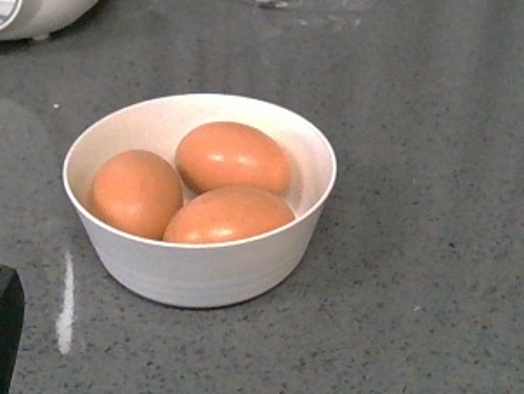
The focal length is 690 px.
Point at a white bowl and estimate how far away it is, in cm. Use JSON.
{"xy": [167, 273], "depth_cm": 26.9}
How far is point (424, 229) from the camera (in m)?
0.34
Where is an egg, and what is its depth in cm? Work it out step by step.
Position in the image: (136, 195)
Endpoints: (99, 170), (175, 213)
Apparent size = √((175 − 99)² + (213 − 170)²) = 87 px
Actual size ≈ 4.0 cm
Depth = focal length × actual size ÷ apparent size = 690 × 4.0 ÷ 87 = 31.7 cm
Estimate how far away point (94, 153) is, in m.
0.32
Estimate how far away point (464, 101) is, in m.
0.45
